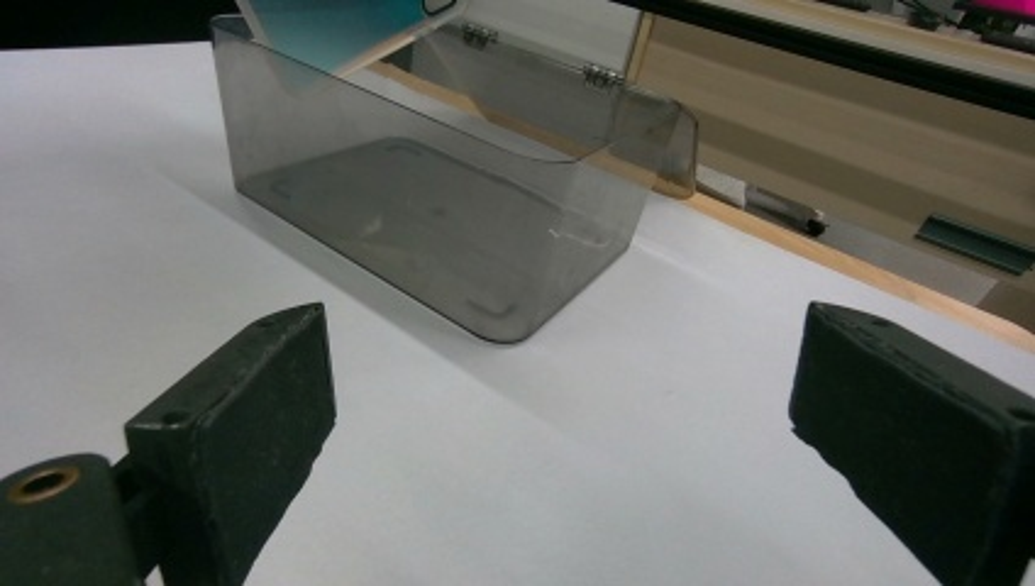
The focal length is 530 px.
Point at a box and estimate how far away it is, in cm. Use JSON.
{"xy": [465, 164], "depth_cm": 21.7}
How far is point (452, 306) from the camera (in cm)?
26.3
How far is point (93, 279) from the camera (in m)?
0.25
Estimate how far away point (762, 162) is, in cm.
133.3
